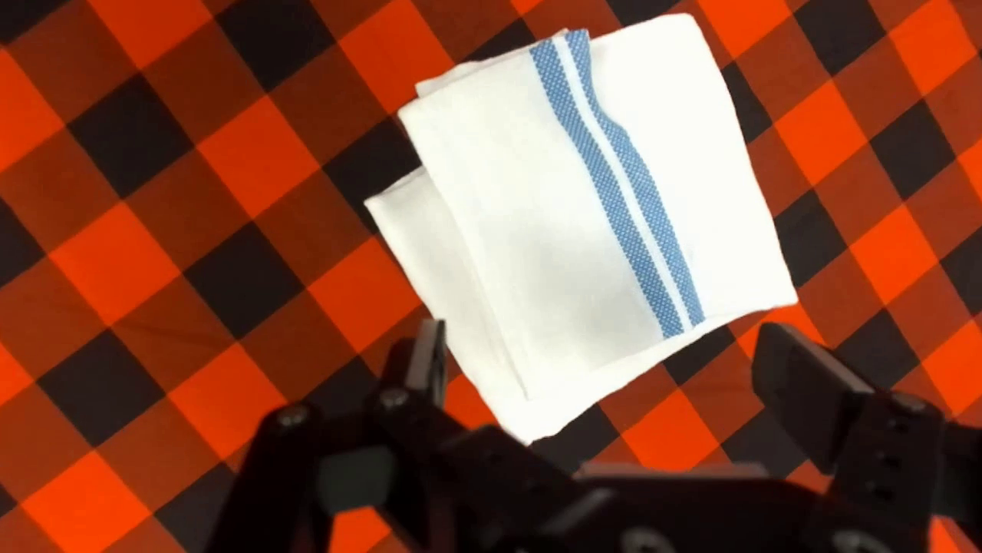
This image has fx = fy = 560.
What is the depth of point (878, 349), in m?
0.316
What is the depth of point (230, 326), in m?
0.264
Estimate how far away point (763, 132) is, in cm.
29.5
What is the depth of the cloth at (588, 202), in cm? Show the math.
Actual size ≈ 16.4 cm
Endpoints: (420, 295), (737, 122)
Size in the image = sqrt((737 - 420)^2 + (295 - 122)^2) = 361 px
Distance = focal length * actual size / size in the image = 560 * 16.4 / 361 = 25.4 cm
